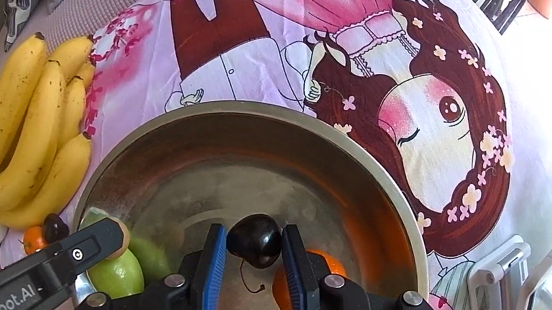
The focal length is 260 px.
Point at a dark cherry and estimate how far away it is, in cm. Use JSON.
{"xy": [254, 239], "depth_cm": 11.7}
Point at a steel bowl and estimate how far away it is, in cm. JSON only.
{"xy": [202, 165], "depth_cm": 17.3}
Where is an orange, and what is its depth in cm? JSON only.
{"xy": [280, 290], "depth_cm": 12.6}
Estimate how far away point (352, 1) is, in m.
0.178
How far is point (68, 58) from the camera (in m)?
0.178
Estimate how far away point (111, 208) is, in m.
0.169
